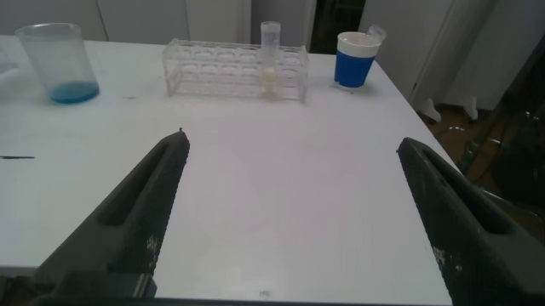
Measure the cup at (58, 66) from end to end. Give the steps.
Physical size ≈ 12.2 cm
Edge pixels: (45, 23), (70, 103)
Size in the image = √((70 - 45)² + (103 - 23)²) = 84 px
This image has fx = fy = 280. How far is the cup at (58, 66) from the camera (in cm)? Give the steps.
Depth = focal length · physical size / size in the image = 280 · 12.2 / 84 = 40.7 cm
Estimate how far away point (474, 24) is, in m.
1.545
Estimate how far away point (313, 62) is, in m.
0.629
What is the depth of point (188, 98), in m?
0.476
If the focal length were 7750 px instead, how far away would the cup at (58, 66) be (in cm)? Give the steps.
Depth = focal length · physical size / size in the image = 7750 · 12.2 / 84 = 1125.6 cm
